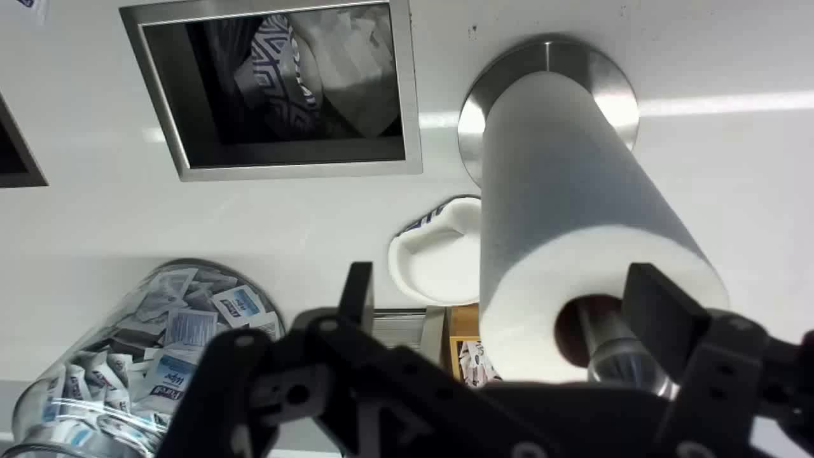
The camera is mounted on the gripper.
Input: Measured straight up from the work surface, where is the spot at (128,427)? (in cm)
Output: ~21.2cm
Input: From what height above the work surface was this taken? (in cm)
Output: ~46.2cm
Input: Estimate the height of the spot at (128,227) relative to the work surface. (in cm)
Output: ~0.0cm
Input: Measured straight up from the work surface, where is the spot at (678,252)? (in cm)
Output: ~29.1cm
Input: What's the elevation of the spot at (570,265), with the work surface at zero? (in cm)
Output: ~29.0cm
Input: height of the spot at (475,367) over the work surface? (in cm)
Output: ~6.0cm
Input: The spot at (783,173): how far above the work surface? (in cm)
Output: ~0.0cm
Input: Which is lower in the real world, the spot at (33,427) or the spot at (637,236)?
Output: The spot at (33,427)
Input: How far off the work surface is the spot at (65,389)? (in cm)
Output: ~19.9cm
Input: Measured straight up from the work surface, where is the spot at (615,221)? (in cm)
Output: ~28.4cm
